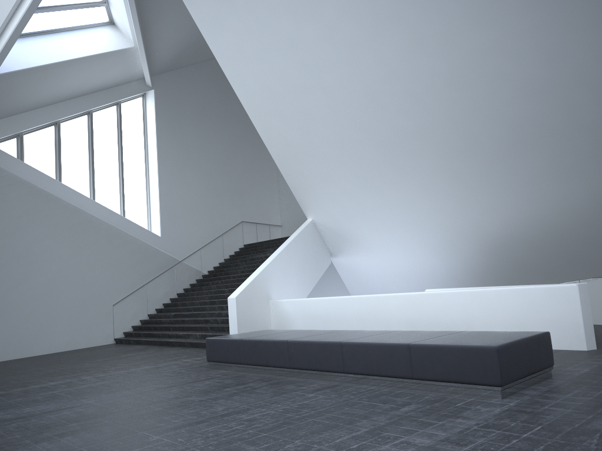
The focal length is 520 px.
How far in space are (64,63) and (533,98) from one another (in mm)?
12739

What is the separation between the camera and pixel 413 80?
34.1ft

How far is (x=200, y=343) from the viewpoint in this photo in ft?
44.7

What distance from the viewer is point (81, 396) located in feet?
25.7

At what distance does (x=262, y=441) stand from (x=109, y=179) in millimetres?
16003

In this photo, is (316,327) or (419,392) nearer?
(419,392)

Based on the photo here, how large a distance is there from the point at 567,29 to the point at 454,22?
1784 millimetres

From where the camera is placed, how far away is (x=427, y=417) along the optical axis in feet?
17.0

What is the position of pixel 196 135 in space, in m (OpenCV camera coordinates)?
(-4.49, -3.86, 22.42)

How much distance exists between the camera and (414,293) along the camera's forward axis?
10.9 meters

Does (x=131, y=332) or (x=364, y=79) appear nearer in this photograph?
(x=364, y=79)

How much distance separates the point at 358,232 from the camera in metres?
17.0

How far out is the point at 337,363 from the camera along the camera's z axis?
290 inches

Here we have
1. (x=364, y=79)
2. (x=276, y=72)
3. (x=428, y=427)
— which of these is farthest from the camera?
(x=276, y=72)

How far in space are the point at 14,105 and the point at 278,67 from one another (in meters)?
8.14

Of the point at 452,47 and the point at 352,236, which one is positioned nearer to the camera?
the point at 452,47

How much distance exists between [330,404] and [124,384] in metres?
4.20

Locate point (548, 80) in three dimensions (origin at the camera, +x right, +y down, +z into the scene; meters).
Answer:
(4.14, -2.42, 8.72)

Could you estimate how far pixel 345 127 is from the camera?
12.9 m

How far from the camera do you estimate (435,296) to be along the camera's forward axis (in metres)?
10.6

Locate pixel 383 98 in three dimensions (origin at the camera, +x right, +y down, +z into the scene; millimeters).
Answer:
(1789, -2756, 11290)

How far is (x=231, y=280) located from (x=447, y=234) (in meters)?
8.20

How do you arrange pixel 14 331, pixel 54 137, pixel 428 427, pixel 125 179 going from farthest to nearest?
1. pixel 125 179
2. pixel 54 137
3. pixel 14 331
4. pixel 428 427
